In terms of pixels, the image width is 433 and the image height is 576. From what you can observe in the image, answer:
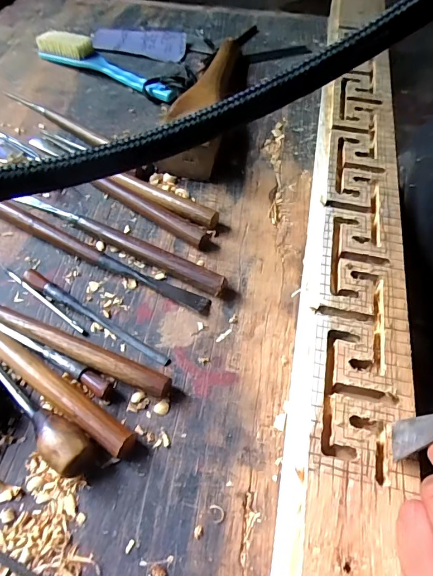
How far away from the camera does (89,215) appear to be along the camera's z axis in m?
0.407

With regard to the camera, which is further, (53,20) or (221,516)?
(53,20)

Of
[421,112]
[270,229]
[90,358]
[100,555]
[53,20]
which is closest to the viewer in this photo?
[100,555]

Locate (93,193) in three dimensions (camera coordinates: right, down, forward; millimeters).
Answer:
(-132, -102, 424)

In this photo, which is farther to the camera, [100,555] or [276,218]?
[276,218]

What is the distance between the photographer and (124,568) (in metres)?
0.242

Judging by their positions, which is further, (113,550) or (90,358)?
(90,358)

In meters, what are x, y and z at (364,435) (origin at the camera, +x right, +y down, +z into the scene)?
(0.096, 0.096, 0.257)

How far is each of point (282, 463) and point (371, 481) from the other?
5.9cm

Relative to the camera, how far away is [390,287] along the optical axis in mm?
323

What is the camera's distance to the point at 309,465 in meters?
0.246

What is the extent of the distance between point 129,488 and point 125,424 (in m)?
0.043

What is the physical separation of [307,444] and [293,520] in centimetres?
4.4

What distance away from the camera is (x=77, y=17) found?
649 millimetres

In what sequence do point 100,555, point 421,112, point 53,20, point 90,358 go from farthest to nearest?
point 421,112 > point 53,20 > point 90,358 > point 100,555

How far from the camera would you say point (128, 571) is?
24.1 centimetres

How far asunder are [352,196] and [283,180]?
0.088 metres

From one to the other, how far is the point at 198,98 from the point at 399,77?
1316 mm

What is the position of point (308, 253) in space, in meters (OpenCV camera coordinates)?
(0.086, -0.033, 0.368)

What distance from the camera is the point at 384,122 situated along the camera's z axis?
45.2 centimetres

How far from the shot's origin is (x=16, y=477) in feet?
0.889

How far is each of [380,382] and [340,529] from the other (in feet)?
0.323

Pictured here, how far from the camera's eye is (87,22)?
2.089 feet
